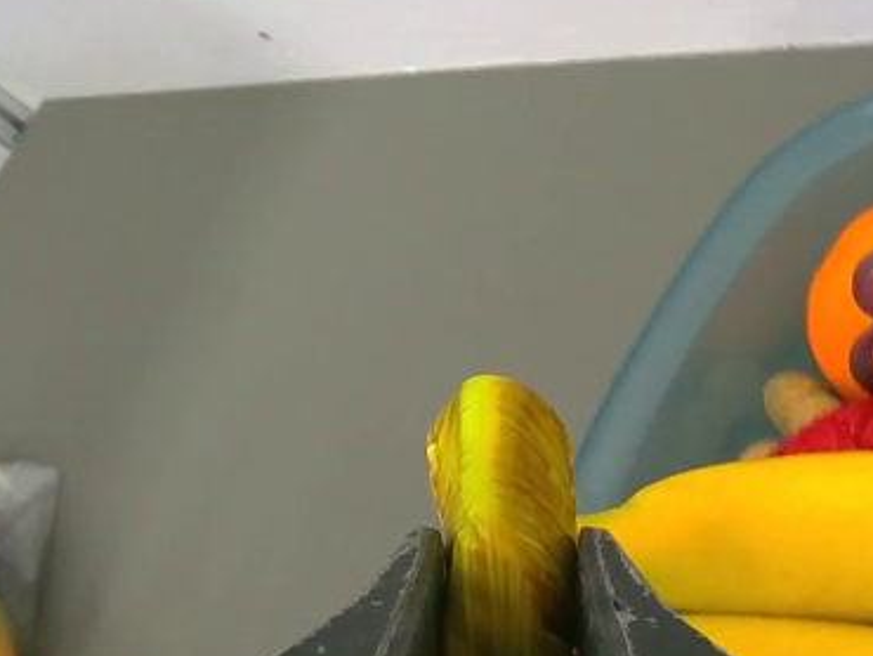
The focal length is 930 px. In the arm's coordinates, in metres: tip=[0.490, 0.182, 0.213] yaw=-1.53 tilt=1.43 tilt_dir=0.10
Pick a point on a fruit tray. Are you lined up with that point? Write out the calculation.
Fruit tray: at (683, 407)
Spot straight below the gripper: (514, 553)
Error right in the image ≈ 0.002 m
Error up in the image ≈ 0.095 m
Image right, in the arm's axes = (cos(yaw), sin(yaw)) = (cos(-1.53), sin(-1.53)) = (0.041, -0.999)
Image up, in the arm's axes = (-sin(yaw), cos(yaw)) = (0.999, 0.041)
Move = error right · image right + error up · image up = 0.002 · (0.041, -0.999) + 0.095 · (0.999, 0.041) = (0.095, 0.002) m
New position = tip + move = (0.490, 0.182) + (0.095, 0.002) = (0.585, 0.184) m
Distance to move = √(0.095² + 0.002²) = 0.095 m
Lined up (within 0.02 m)? 0.095 ≥ 0.02, so no
